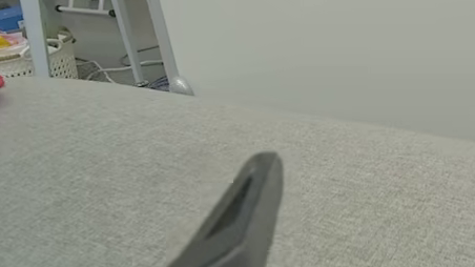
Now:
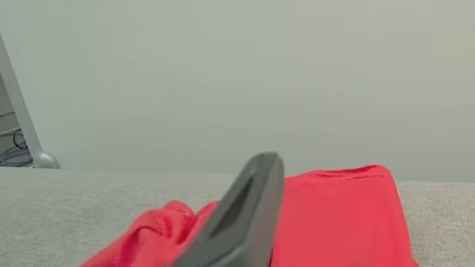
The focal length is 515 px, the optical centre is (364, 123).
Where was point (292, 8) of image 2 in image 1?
out of view
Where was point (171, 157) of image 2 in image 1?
[312, 100]
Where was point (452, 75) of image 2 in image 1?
out of view
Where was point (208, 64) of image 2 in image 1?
out of view
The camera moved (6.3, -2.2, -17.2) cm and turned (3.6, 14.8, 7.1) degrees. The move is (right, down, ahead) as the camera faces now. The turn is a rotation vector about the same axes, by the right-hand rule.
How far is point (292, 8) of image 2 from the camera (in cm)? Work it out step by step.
In image 1: out of view, so can't triangulate
Depth by eye ≈ 63.8 cm
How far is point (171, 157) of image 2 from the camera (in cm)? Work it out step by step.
In image 1: (312, 100)
Lens distortion: small
Corrected for the turn = (312, 100) rotated by (-3.6, -14.8, -7.1) degrees = (171, 148)
Shift in y = 148 − 157 = -9 px, too small to triangulate
Depth by eye ≈ 78.2 cm
